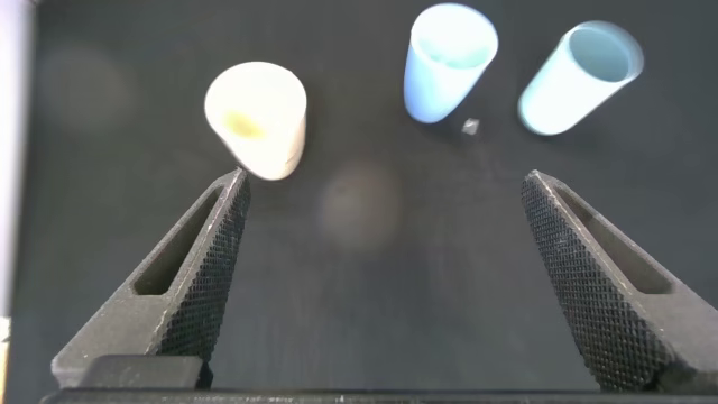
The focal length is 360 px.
In reality, the beige cup at (257,118) is 77 mm wide.
